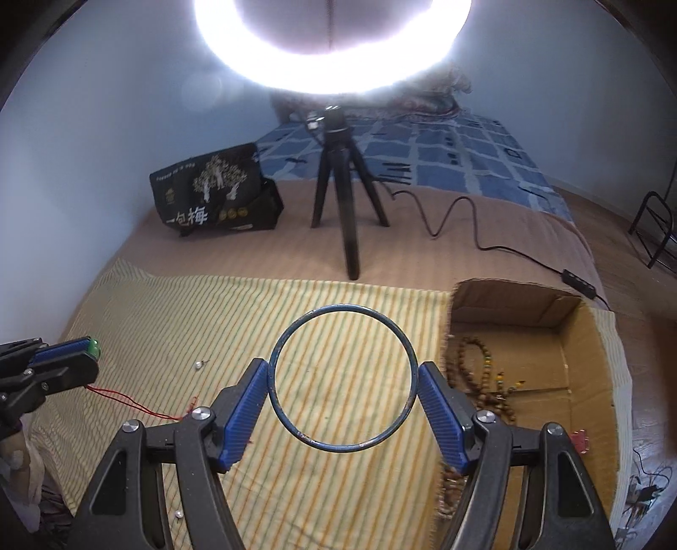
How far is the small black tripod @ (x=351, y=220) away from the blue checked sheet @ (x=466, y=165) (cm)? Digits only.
46.5

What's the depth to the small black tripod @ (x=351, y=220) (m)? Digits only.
0.297

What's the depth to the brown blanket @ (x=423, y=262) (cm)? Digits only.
33.0

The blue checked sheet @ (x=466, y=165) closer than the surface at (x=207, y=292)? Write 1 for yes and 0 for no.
0

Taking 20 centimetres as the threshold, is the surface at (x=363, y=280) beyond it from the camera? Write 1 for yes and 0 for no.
1

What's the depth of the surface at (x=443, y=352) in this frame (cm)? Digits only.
17.9

